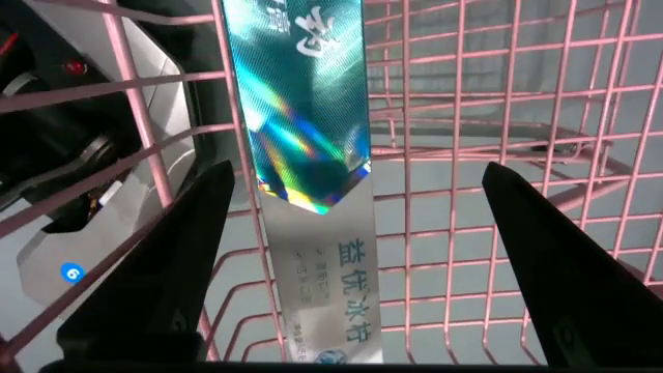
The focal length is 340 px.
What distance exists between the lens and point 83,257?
0.669 m

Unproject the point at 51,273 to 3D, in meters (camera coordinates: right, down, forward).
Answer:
(-0.549, 0.163, 0.689)

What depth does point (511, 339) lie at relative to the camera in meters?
0.964

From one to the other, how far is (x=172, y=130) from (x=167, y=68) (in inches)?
3.80

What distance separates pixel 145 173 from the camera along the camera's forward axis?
59.7cm

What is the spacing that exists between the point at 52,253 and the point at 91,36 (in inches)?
16.91

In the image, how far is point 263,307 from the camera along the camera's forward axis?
3.100 feet

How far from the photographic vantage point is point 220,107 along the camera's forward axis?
744 mm

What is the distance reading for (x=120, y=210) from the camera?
24.70 inches

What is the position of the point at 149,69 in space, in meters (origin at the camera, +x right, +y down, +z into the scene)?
(-0.270, -0.189, 0.525)

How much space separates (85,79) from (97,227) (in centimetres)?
27.4

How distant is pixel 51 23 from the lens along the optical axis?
509 millimetres

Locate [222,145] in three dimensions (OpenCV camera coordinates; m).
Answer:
(-0.237, -0.106, 0.787)

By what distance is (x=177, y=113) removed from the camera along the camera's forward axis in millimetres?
549

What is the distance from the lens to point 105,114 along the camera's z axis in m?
0.591

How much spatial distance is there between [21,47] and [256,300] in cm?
73.0
